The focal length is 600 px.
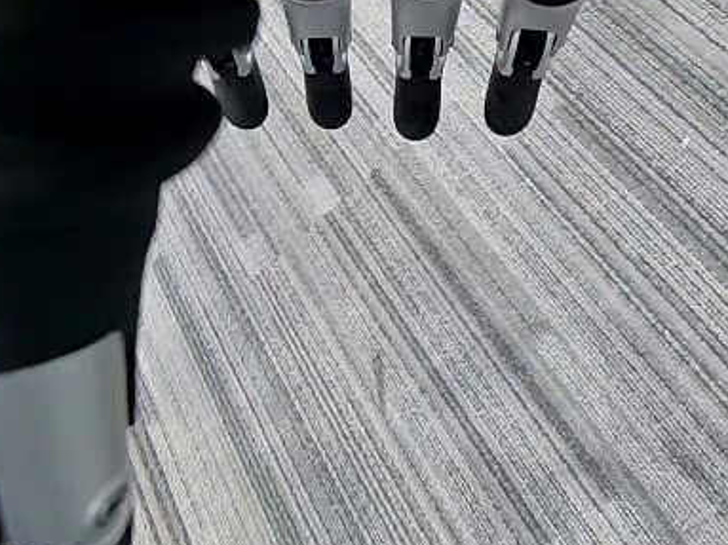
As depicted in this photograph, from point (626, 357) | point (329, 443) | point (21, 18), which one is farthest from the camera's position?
point (329, 443)

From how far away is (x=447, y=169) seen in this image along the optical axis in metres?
0.607

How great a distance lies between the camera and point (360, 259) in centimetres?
62.2

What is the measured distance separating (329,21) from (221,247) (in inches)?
23.11

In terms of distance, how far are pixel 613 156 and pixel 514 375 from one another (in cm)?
22.2

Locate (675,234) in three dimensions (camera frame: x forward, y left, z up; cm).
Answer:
(51.4, -26.8, 3.3)

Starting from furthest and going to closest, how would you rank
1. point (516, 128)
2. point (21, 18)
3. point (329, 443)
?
point (329, 443), point (516, 128), point (21, 18)

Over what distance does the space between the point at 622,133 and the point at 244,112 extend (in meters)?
0.472

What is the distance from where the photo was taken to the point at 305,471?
1.967 feet

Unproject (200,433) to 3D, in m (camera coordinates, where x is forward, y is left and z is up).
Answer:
(0.659, 0.178, -0.176)

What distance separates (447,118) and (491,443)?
32.6cm

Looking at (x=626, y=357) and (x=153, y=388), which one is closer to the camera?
(x=626, y=357)

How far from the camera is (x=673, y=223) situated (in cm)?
51.7

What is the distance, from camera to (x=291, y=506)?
599mm

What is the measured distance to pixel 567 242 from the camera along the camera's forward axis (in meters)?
0.544

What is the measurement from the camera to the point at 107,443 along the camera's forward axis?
5.7cm

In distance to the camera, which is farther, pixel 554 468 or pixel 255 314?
pixel 255 314

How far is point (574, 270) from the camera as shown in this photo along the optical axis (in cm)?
53.5

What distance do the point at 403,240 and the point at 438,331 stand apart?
0.100 metres

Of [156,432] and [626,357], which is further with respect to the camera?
[156,432]

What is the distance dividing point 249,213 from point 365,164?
0.151 m

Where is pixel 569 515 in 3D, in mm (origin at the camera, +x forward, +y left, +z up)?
(498, -170, -201)

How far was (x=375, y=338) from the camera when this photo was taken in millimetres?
596
